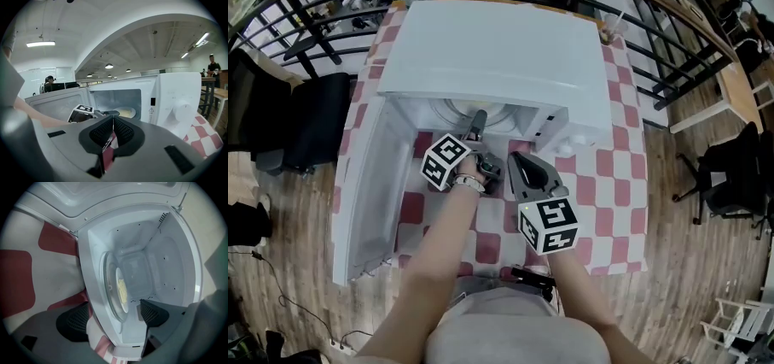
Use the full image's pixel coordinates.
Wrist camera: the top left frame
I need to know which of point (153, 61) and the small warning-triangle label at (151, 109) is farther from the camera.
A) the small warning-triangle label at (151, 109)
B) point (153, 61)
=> B
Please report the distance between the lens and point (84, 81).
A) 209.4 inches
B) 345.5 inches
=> A
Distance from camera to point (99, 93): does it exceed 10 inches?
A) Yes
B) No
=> A
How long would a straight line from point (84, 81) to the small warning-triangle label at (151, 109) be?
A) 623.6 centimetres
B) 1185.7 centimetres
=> A
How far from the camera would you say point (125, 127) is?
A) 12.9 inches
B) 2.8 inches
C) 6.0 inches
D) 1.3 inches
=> B
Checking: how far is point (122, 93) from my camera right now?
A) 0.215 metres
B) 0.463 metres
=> B
